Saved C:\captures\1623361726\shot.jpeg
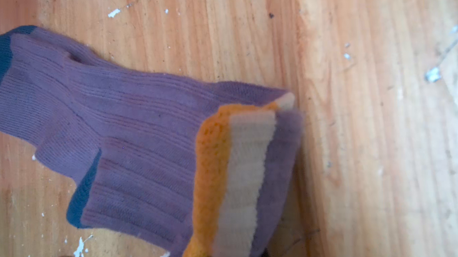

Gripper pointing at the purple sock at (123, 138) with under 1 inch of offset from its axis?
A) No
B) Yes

A

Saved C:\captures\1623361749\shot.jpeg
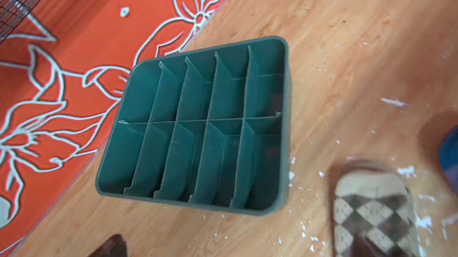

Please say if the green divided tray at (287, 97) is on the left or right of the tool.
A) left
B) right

B

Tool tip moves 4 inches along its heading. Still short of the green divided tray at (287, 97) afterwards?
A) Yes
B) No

A

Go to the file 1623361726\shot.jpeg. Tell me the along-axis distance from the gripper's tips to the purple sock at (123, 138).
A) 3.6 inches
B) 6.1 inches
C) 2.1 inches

C

